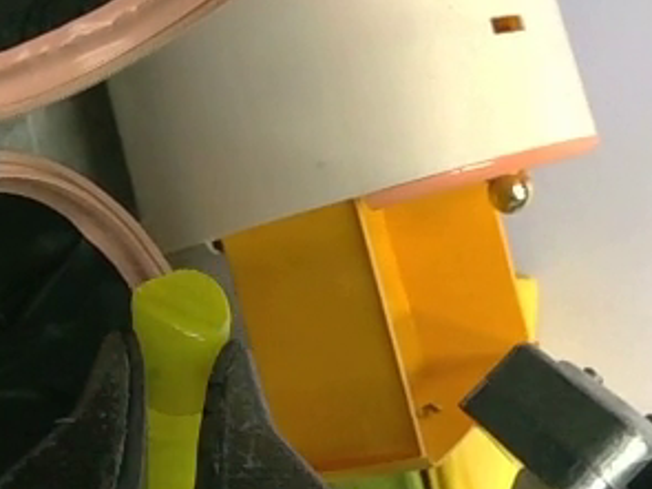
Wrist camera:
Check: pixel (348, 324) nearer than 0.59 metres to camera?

yes

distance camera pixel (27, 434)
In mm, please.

397 millimetres

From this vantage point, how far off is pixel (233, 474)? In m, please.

0.091 metres

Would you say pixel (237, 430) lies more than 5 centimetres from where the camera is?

yes

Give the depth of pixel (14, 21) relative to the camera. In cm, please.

29.8 centimetres

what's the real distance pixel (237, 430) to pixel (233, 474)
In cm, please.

1.2 centimetres

